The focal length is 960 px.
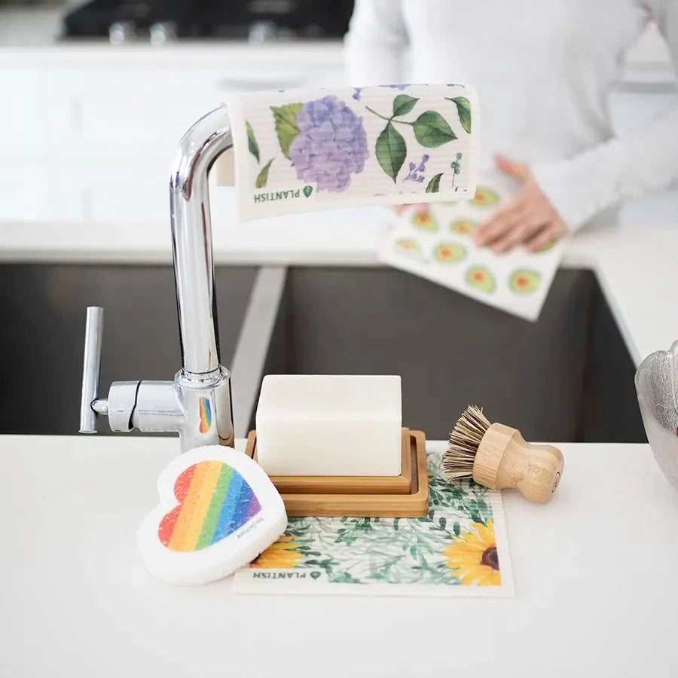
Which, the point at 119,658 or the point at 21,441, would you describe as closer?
the point at 119,658

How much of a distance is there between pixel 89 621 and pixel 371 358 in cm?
81

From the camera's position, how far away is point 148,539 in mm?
735

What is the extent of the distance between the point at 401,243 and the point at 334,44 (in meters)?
1.61

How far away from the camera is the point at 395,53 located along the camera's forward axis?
177cm

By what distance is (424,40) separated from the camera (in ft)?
5.46

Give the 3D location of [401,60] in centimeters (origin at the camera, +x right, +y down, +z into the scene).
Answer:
(12, -52, 181)

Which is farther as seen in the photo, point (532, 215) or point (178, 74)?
point (178, 74)

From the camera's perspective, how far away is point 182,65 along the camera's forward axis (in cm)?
285

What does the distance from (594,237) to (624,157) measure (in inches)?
6.5

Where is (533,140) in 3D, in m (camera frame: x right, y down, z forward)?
(0.34, -0.35, 1.68)

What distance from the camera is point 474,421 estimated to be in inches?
31.9

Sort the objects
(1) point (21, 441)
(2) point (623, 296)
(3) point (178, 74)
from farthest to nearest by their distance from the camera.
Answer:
(3) point (178, 74), (2) point (623, 296), (1) point (21, 441)

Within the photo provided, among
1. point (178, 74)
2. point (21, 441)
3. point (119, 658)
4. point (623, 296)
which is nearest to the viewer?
point (119, 658)

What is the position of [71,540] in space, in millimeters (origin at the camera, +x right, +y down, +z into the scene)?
(-217, 164, 777)

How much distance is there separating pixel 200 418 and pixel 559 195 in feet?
2.85

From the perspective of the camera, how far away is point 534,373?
1434 mm

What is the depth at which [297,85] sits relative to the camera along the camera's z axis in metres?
2.82

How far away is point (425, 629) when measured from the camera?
68 cm

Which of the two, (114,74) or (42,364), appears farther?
(114,74)

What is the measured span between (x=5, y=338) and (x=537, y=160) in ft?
3.07

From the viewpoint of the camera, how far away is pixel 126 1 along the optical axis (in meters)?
3.08

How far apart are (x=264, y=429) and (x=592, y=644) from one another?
0.97ft
